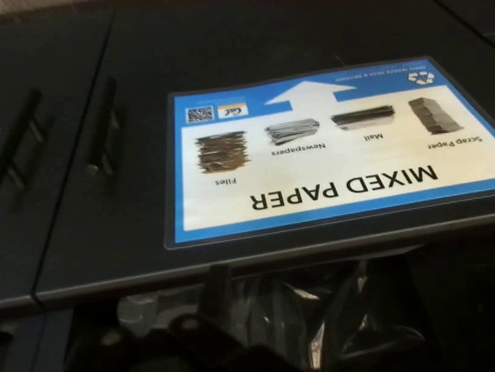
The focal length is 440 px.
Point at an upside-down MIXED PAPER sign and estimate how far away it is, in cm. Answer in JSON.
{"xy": [348, 161], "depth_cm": 36.9}
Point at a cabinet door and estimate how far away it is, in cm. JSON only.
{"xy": [302, 66], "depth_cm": 50.1}
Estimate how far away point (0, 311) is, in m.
0.30
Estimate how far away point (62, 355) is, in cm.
28.9
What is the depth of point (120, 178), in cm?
38.2
